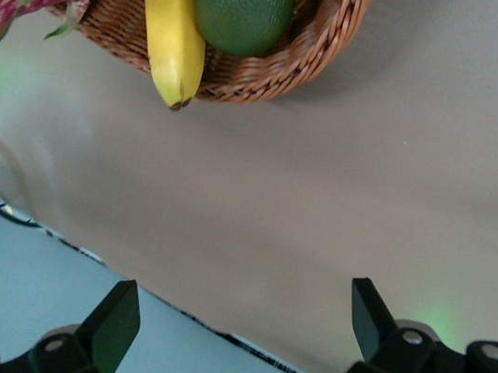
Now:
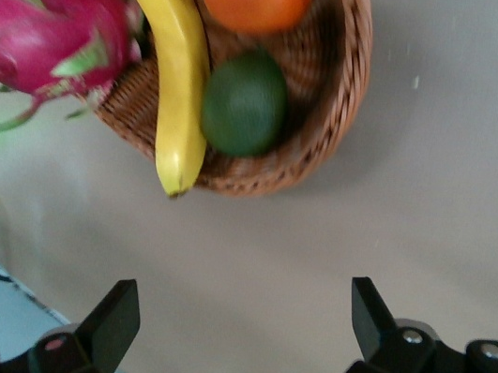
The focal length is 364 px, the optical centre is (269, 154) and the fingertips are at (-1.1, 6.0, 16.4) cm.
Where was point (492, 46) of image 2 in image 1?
out of view
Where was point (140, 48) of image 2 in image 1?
out of view
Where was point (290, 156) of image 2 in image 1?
[304, 49]
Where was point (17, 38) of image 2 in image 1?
out of view
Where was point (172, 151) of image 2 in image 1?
[167, 56]
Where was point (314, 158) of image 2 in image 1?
[333, 43]
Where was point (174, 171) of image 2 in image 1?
[172, 80]
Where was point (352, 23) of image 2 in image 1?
out of view
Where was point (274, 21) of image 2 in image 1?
out of view
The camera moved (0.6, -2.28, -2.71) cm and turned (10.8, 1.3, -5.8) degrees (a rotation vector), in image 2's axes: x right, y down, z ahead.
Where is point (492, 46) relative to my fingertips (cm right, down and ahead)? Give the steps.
Same point in image 1: out of view, so can't triangulate
Estimated depth: about 24.3 cm
Right of the camera: about 15.1 cm
Down from the camera: about -7.3 cm
From the fingertips = (right, down, depth) - fingertips = (15.1, -7.3, 24.3) - (-1.1, 6.0, 16.4) = (16.2, -13.3, 7.9) cm
Would closing now pinch that exact spot? no
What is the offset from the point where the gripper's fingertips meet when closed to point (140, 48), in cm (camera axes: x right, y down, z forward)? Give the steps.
Same point in image 1: out of view, so can't triangulate
Estimated depth: about 33.9 cm
Right of the camera = (x - centre x) * depth / focal length = (140 - 269) * 33.9 / 364 = -12.0 cm
Down from the camera = (y - centre y) * depth / focal length = (48 - 154) * 33.9 / 364 = -9.9 cm
From the fingertips = (right, down, depth) - fingertips = (-12.0, -9.9, 33.9) - (-1.1, 6.0, 16.4) = (-10.9, -15.9, 17.5) cm
Would closing now pinch that exact spot? no
